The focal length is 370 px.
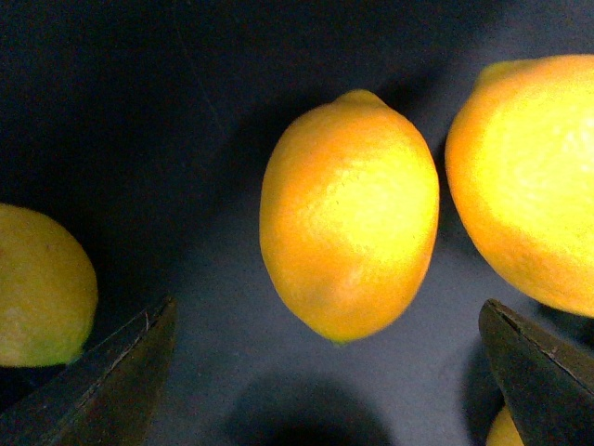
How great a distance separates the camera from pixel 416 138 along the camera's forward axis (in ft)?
0.37

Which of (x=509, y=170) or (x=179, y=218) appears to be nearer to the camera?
(x=509, y=170)

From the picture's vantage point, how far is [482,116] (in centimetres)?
10.8

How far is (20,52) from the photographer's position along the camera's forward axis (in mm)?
184

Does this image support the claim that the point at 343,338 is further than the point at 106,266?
No

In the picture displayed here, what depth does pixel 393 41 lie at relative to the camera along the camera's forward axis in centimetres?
14.9

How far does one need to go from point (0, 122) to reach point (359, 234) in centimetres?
20.3

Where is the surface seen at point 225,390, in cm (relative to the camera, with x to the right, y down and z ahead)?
(-3.7, 8.4, 18.9)

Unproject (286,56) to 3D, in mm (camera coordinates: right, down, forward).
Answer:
(-5, -73, 158)

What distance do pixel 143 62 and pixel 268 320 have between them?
135 millimetres

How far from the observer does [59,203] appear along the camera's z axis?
19.2 centimetres

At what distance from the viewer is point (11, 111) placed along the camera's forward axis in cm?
19.0

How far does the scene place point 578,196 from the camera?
9.2 cm

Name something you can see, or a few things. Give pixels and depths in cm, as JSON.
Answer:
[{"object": "yellow-orange lemon", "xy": [348, 214], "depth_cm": 10.3}]

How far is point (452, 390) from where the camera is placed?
0.544 feet

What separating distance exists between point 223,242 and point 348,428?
4.28 inches

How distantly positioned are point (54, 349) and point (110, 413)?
11.6 centimetres
